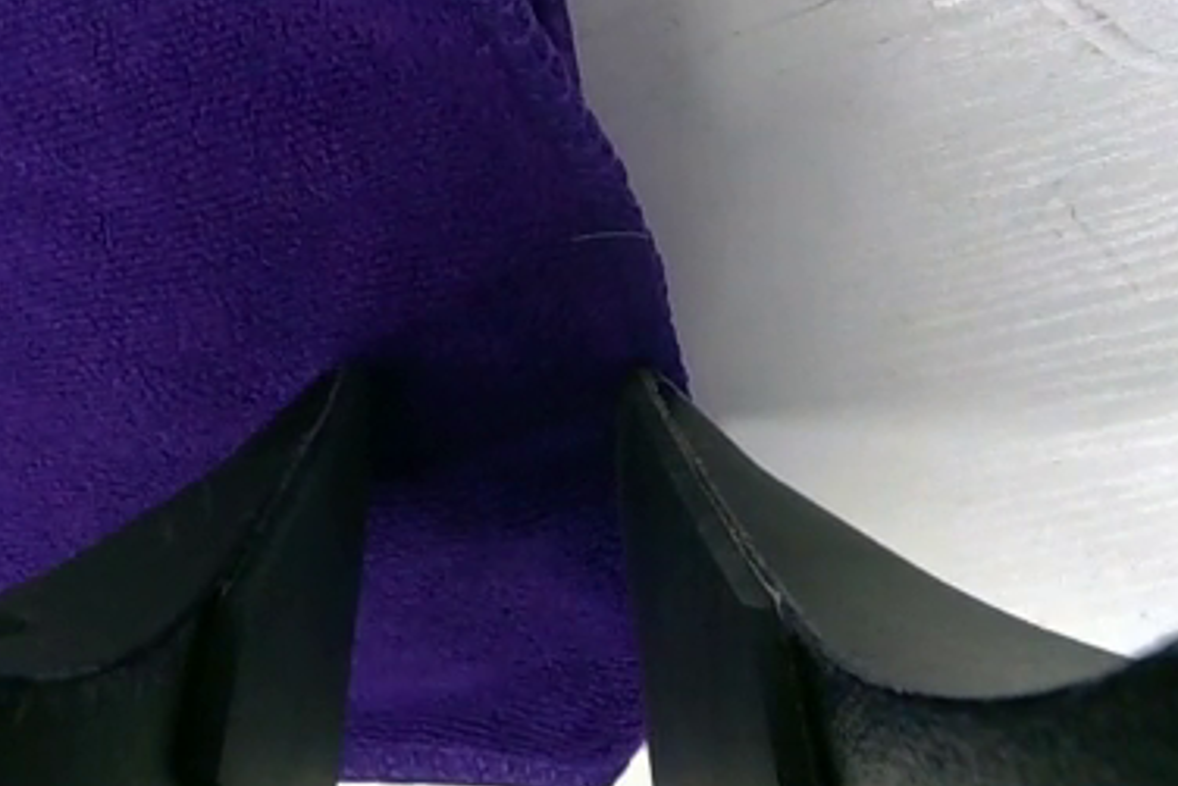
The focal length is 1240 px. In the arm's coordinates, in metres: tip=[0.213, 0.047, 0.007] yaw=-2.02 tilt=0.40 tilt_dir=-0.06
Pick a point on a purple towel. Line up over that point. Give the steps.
Purple towel: at (32, 67)
Going straight down, the gripper lands at: (489, 399)
Gap right in the picture ≈ -0.047 m
Gap up in the picture ≈ 0.043 m
Picture right, in the arm's axes = (cos(yaw), sin(yaw)) = (cos(-2.02), sin(-2.02)) = (-0.434, -0.901)
Picture up, in the arm's axes = (-sin(yaw), cos(yaw)) = (0.901, -0.434)
Move = gap right · picture right + gap up · picture up = -0.047 · (-0.434, -0.901) + 0.043 · (0.901, -0.434) = (0.059, 0.024) m
Goal = tip + move = (0.213, 0.047) + (0.059, 0.024) = (0.272, 0.071) m
Distance to move = √(0.059² + 0.024²) = 0.064 m
Lined up before the move (within 0.02 m)? 0.064 ≥ 0.02, so no
